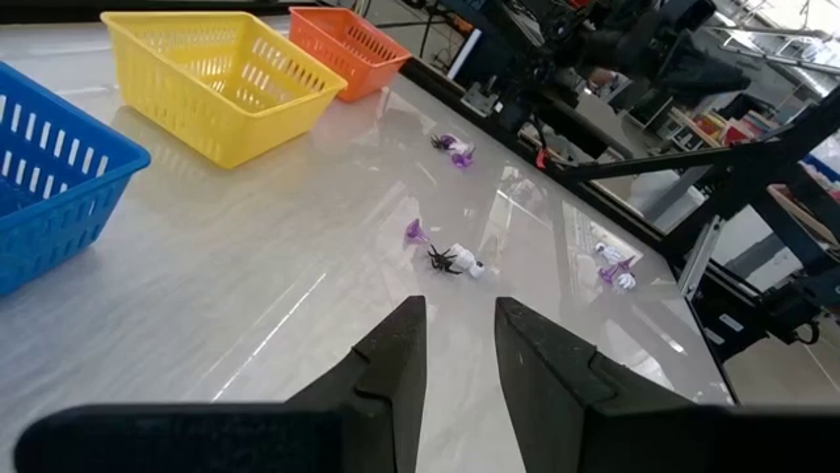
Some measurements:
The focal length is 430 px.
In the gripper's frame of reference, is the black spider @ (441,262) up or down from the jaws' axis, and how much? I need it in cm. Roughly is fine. The up/down offset of the black spider @ (441,262) from the tool axis, in the end effector's frame, is 8 centimetres down.
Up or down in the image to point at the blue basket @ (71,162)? Head up to aim at the blue basket @ (71,162).
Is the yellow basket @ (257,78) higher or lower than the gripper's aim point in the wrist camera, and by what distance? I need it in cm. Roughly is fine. Estimate: 6 centimetres up.
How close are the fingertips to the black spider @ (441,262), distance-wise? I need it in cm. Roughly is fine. About 25 centimetres.
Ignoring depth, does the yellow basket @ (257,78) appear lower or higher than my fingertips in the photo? The yellow basket @ (257,78) is higher in the photo.
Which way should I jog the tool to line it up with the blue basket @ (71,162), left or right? left
